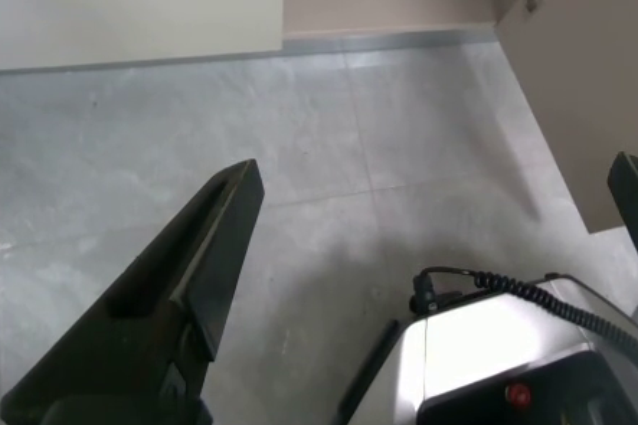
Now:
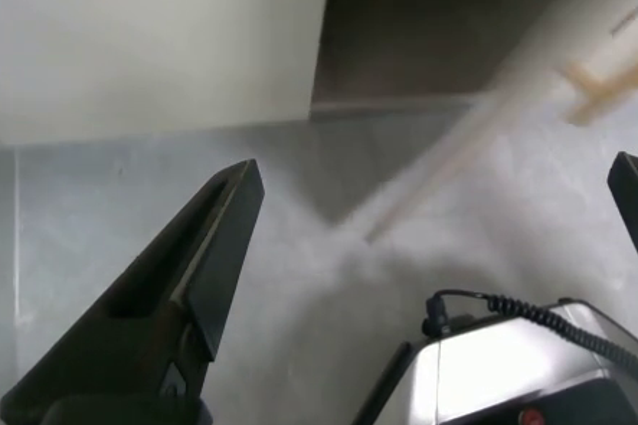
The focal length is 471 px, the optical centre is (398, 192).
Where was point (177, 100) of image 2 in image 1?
[145, 19]
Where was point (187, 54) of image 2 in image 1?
out of view
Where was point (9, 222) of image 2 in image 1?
out of view
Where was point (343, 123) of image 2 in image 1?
[318, 59]
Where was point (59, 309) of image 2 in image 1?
[37, 237]
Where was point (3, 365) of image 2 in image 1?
out of view
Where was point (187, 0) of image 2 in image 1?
out of view
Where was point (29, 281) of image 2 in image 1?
[5, 210]
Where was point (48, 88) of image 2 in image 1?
out of view
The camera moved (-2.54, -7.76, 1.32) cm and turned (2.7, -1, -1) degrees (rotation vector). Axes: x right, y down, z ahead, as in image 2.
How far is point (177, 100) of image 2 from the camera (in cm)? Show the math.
Match in image 1: (145, 19)
Lens distortion: small
Without the rotation = (145, 19) rotated by (-2.7, 1, 1) degrees = (162, 41)
Shift in y = 41 - 100 = -59 px
Pixels from centre = 41 - 192 = -151 px
Depth = (focal length * move down - pixels from centre * move ahead) / shift = (471 * (-7.76) - (-151) * 1.32) / (-59) = (-3654.96 - (-199.32)) / (-59) = -3455.64 / (-59) = 58.6 cm
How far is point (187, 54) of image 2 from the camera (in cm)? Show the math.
Match in image 1: out of view, so can't triangulate
Depth by eye ≈ 49.3 cm
